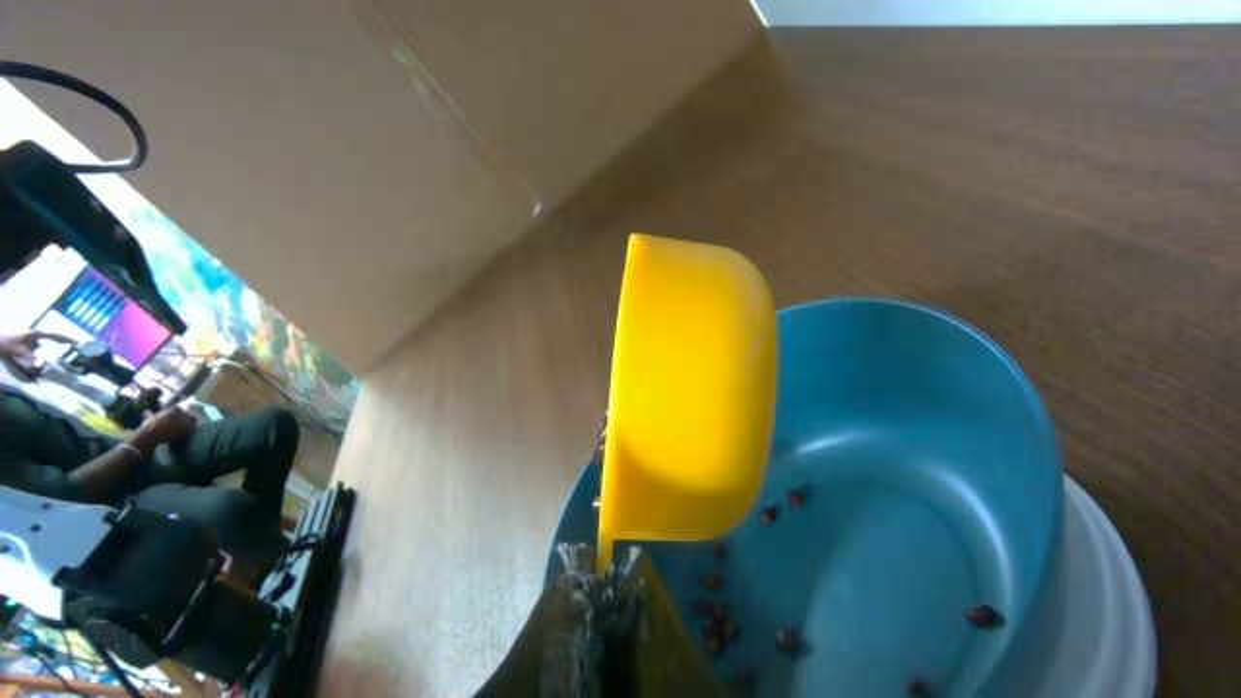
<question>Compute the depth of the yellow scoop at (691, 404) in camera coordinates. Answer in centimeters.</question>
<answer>10.1 cm</answer>
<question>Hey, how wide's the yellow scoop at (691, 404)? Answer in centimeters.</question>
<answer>2.8 cm</answer>
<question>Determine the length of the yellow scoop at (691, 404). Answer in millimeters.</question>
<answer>53 mm</answer>
